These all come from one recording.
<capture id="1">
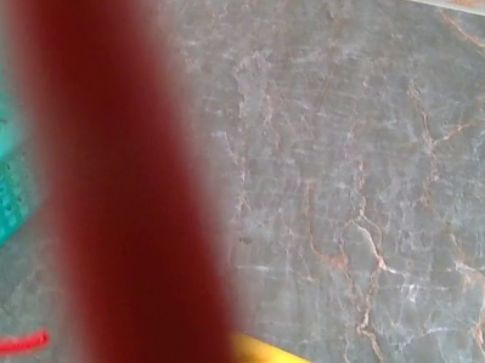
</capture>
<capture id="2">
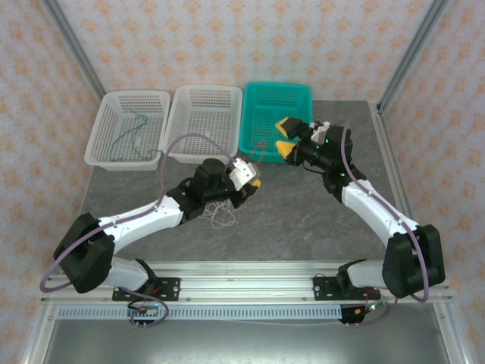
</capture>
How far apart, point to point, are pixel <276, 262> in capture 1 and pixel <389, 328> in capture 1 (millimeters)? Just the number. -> 77
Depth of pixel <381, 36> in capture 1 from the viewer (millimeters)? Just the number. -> 479
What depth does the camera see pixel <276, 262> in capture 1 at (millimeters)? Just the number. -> 313
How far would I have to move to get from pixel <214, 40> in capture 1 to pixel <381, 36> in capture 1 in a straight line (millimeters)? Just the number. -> 164
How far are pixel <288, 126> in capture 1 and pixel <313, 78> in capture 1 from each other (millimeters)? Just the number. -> 69
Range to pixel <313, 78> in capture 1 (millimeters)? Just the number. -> 436
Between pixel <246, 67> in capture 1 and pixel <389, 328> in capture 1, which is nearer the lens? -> pixel <389, 328> in capture 1
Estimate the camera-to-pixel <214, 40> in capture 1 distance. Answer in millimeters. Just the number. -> 471
